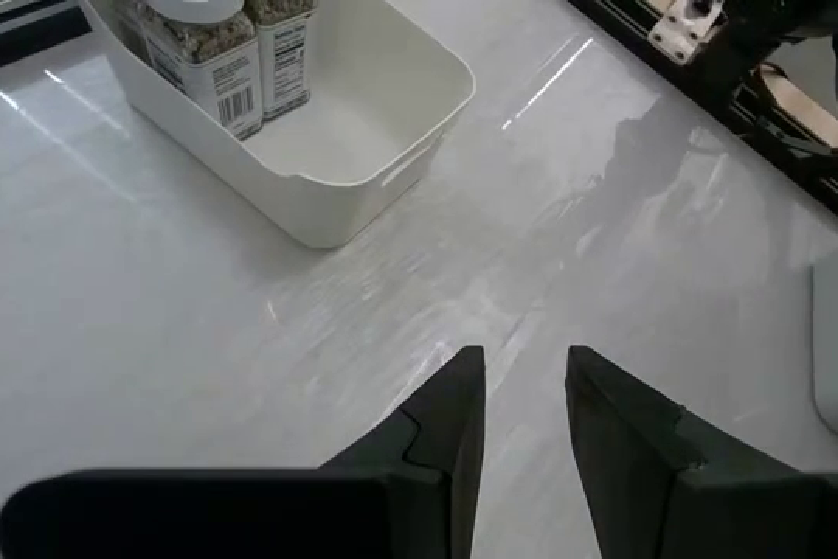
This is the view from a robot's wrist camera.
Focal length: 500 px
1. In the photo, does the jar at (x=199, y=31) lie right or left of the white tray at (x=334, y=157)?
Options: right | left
left
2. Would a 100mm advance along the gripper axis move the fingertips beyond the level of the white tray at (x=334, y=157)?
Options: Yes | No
No
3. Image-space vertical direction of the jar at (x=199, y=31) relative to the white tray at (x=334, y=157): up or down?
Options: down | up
up
